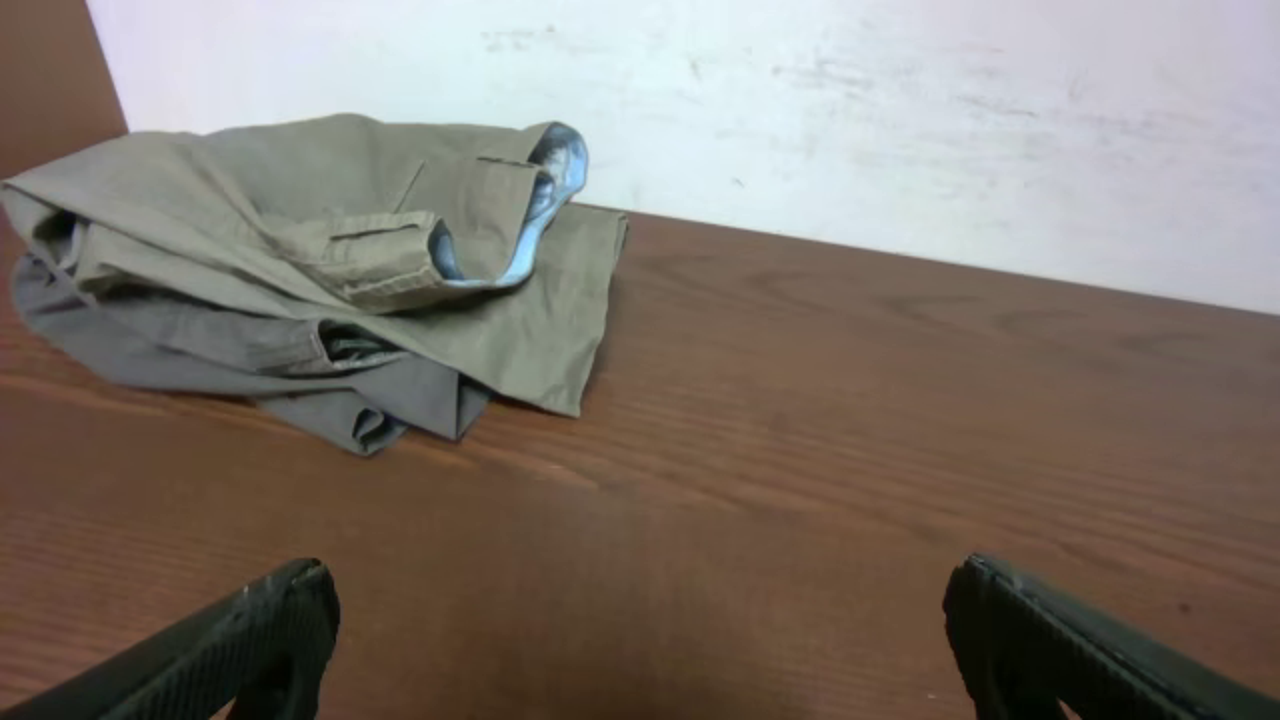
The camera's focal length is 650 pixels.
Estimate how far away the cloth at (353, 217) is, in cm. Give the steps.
True size ≈ 27.7 cm
Opposite edges: (85, 150), (609, 281)
Apparent size = √((609 - 85)² + (281 - 150)²) = 540 px
Distance from the camera = focal length × true size / apparent size = 650 × 27.7 / 540 = 33.3 cm
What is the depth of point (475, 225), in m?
0.39
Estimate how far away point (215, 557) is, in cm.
26.6
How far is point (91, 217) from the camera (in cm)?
30.2
